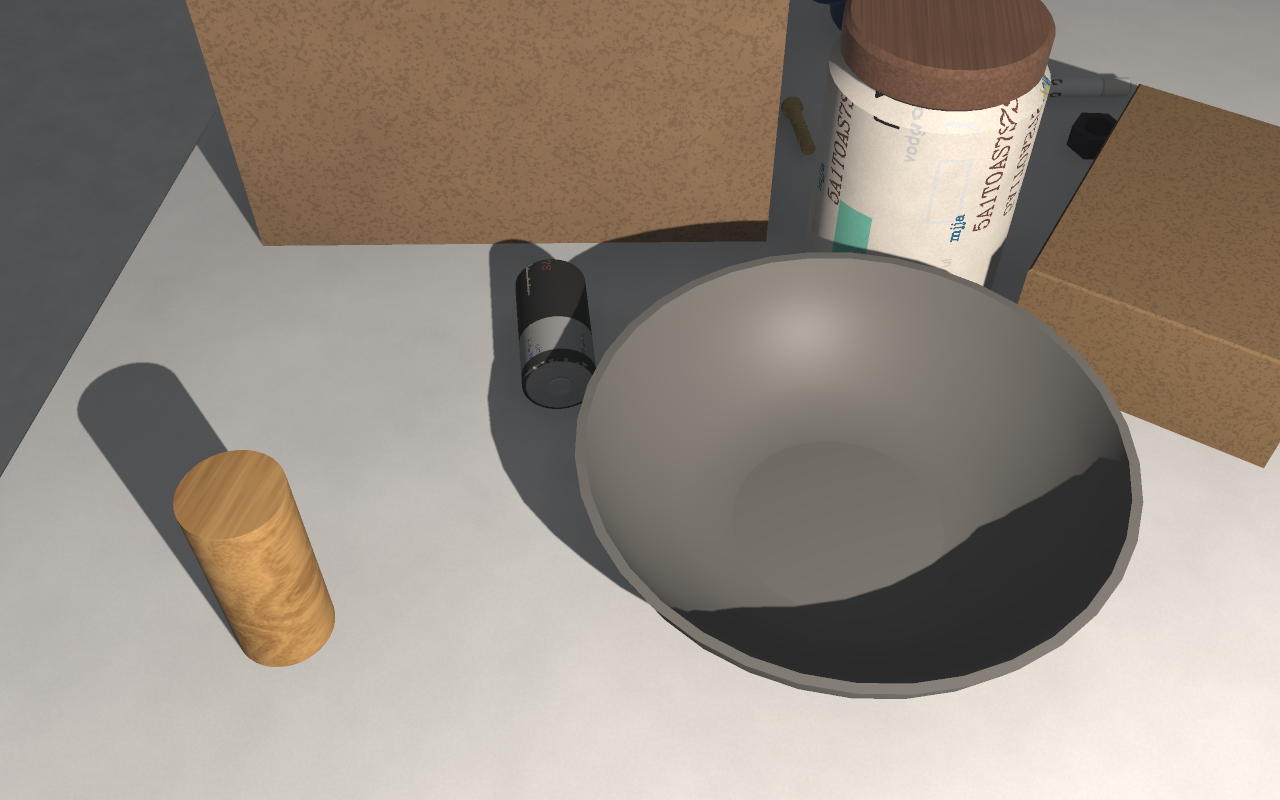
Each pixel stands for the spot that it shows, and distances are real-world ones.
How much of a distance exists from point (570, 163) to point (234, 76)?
0.12 m

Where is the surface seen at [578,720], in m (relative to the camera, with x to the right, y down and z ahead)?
(-0.018, 0.092, 0.354)

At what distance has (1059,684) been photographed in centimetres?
36.1

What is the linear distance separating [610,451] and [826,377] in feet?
0.29

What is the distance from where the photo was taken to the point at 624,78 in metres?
0.43

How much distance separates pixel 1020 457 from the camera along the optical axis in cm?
39.4

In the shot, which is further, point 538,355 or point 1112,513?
point 538,355

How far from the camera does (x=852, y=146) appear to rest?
40.6 cm

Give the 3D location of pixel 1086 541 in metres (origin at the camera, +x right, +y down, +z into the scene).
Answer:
(0.130, 0.041, 0.358)

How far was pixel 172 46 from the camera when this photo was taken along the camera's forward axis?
219.9 cm

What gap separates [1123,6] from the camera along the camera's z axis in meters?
0.60

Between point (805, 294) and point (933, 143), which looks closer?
point (933, 143)

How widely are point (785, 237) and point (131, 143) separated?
5.913 feet

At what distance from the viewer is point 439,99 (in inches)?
17.20

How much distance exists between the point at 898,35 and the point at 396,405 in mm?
209

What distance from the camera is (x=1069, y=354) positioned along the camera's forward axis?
0.39 meters

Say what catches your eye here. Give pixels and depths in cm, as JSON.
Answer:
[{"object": "bowl", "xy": [858, 474], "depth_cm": 40.7}, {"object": "jar", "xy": [929, 130], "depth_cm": 38.5}]
